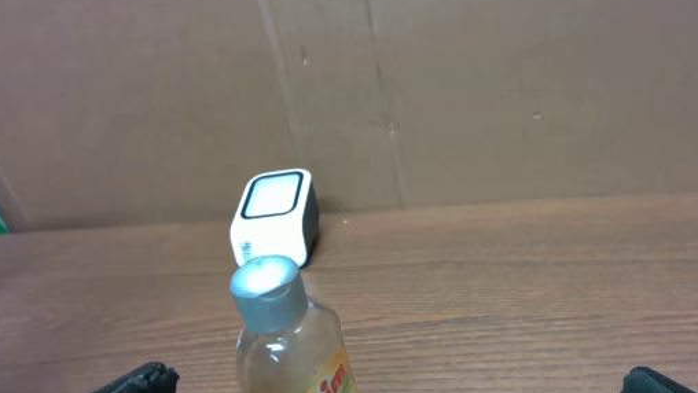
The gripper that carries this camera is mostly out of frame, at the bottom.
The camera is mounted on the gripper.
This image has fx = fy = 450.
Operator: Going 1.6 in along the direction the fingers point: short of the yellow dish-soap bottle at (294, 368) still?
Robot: yes
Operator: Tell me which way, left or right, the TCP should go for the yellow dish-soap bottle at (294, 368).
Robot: left
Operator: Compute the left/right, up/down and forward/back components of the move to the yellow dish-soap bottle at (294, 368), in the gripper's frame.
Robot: left: 2.1 in, down: 3.1 in, forward: 3.6 in
